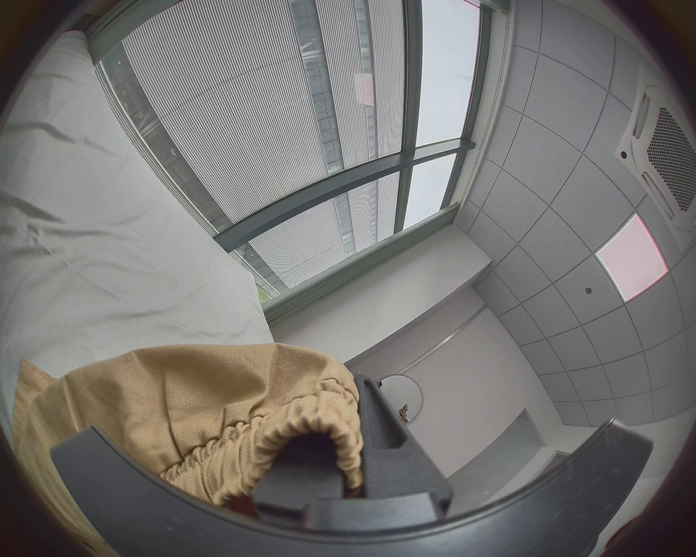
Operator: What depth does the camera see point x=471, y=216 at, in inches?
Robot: 82.4 inches.
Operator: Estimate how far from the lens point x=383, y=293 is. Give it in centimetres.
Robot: 210.2 centimetres.
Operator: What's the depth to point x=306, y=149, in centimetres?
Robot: 106.2 centimetres.
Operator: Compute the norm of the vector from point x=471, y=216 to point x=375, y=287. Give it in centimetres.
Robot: 157.3 centimetres.
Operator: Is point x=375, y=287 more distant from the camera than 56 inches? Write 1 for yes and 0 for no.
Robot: 1
